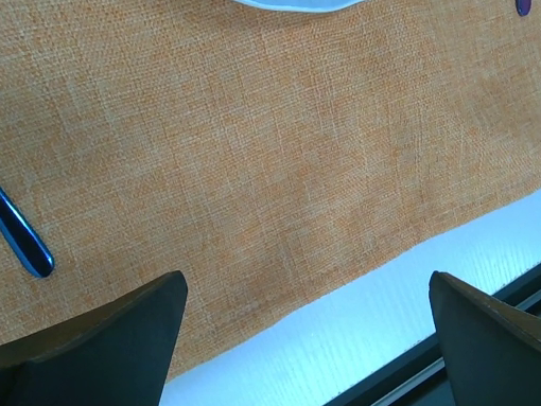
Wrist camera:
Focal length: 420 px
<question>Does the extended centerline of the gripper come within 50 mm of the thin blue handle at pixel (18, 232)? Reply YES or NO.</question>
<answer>NO</answer>
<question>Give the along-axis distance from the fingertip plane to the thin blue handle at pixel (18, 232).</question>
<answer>around 30 mm</answer>
